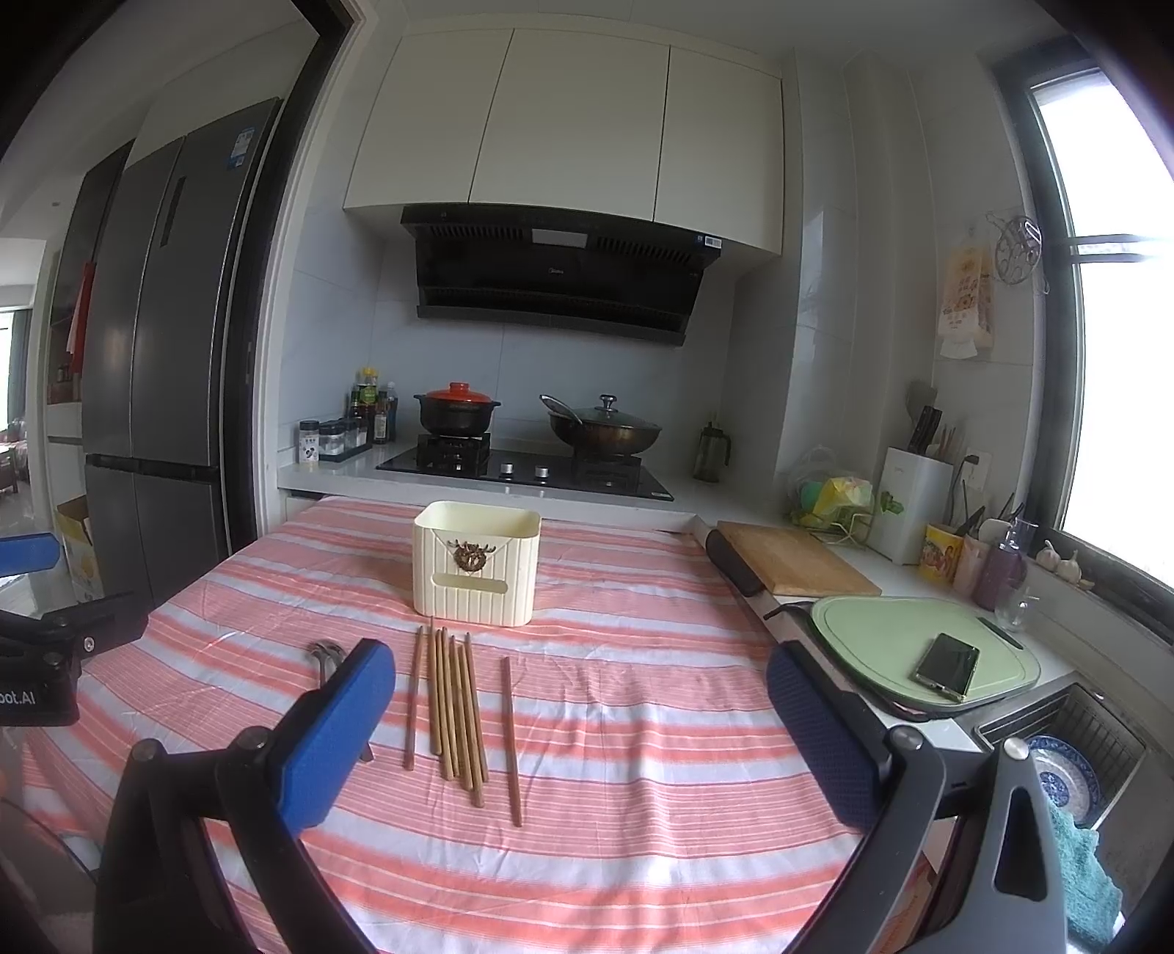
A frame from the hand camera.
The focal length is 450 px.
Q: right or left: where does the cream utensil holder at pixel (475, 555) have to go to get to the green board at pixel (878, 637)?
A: Right.
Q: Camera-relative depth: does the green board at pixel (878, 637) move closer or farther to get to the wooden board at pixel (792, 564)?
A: Farther.
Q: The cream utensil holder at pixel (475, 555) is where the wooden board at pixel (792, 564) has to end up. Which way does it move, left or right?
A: Left.
